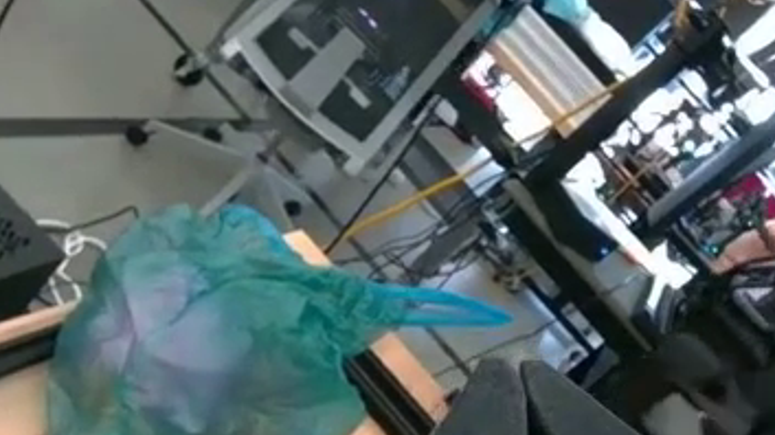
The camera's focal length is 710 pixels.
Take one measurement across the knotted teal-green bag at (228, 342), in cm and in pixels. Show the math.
Actual size ≈ 36.1 cm
Endpoints: (48, 378), (461, 296)
Size in the image = √((461 − 48)² + (378 − 296)²) = 421 px
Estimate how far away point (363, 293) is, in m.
0.664
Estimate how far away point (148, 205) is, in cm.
211.7
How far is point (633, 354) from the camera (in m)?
1.115
